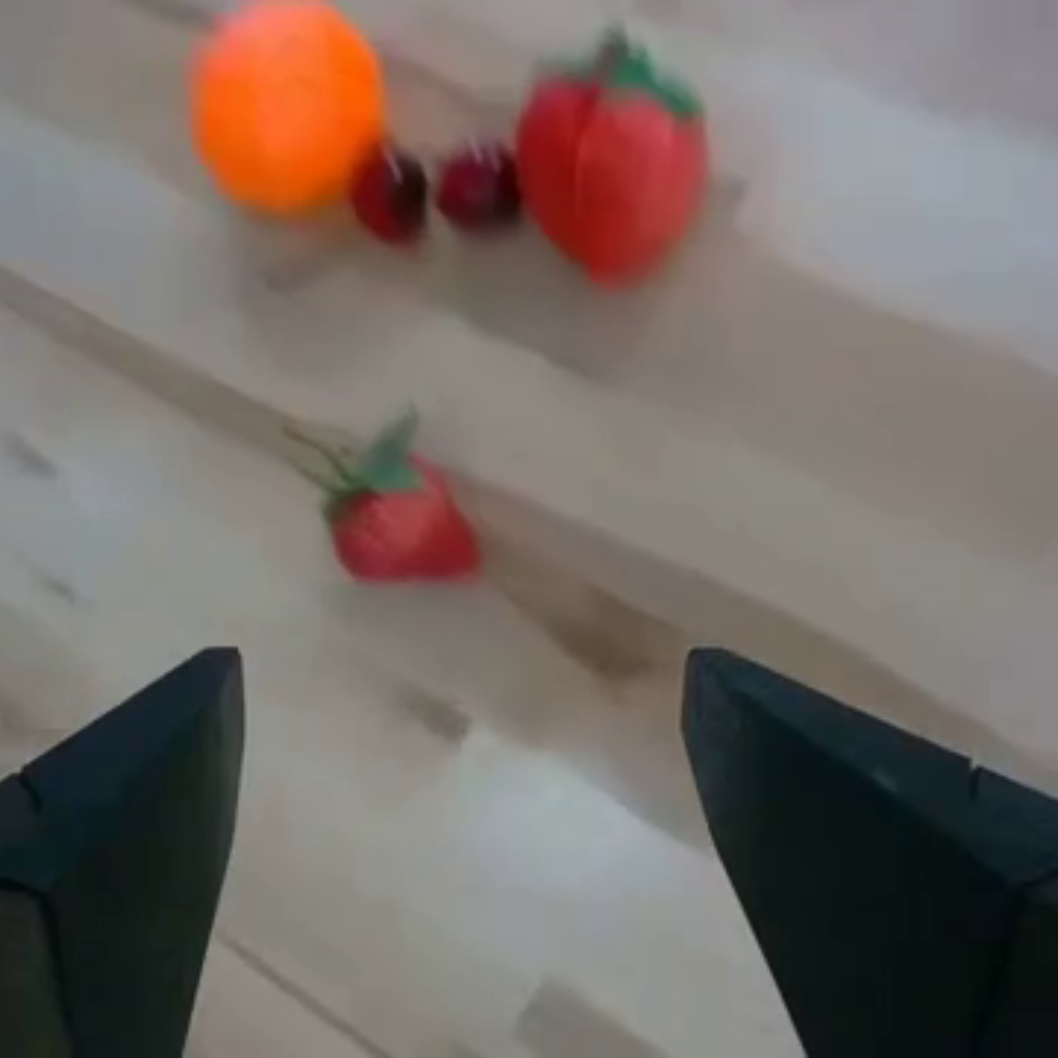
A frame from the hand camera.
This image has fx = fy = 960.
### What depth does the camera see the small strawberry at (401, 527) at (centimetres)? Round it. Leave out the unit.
22

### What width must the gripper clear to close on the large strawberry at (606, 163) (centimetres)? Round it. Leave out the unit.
5

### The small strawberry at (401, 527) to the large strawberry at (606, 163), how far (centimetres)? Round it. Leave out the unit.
9

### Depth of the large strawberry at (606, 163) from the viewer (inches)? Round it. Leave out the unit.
8

